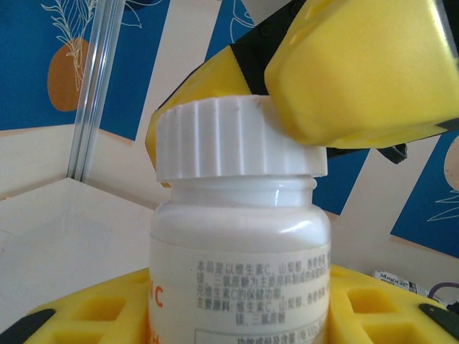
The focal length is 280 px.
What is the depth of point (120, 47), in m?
0.654
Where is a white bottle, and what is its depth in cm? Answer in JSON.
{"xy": [239, 261], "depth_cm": 5.0}
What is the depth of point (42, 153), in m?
0.597
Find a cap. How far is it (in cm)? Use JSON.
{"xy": [225, 136], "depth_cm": 5.3}
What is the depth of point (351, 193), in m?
0.648
